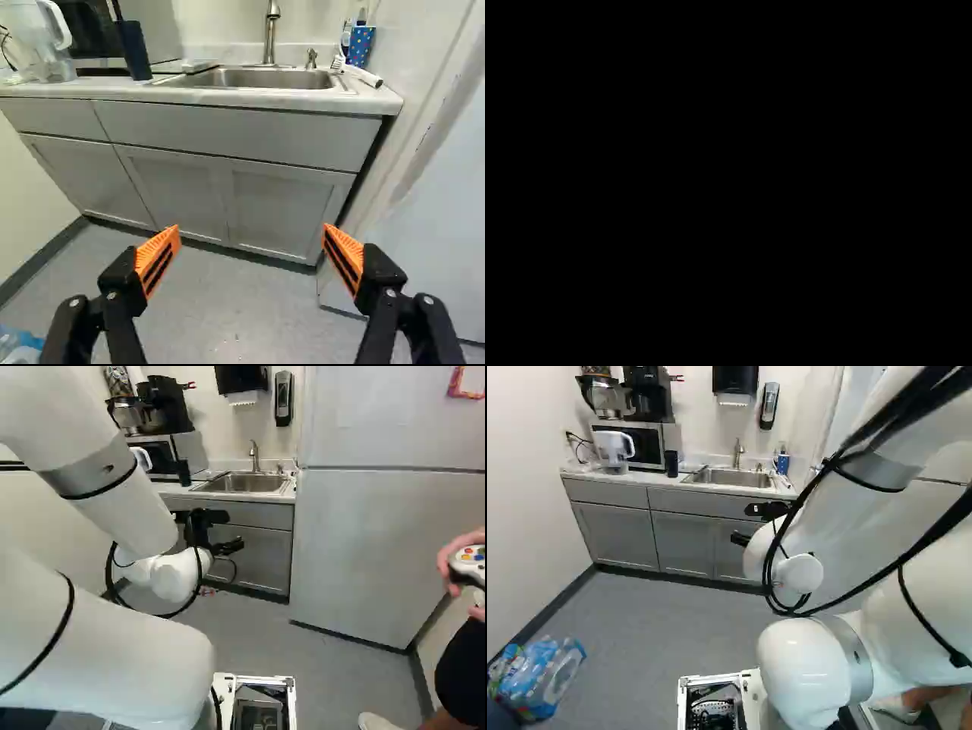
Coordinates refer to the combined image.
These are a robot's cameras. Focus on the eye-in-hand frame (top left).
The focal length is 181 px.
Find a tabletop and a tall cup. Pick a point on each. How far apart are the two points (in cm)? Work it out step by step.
Tabletop: pixel (250, 98), depth ~ 47.8 cm
Tall cup: pixel (133, 49), depth ~ 57.8 cm
Difference in the image plane ~ 43.6 cm
Depth difference = 57.8 - 47.8 = 10.0 cm
Total distance = sqrt(difference in the image plane**2 + depth difference**2) = sqrt(43.6**2 + 10.0**2) = 44.7 cm
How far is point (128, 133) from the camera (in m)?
0.655
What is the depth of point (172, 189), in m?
0.801
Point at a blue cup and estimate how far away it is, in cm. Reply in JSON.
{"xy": [360, 48], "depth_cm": 68.6}
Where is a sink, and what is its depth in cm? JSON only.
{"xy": [274, 77], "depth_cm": 83.6}
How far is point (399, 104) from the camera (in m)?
0.407
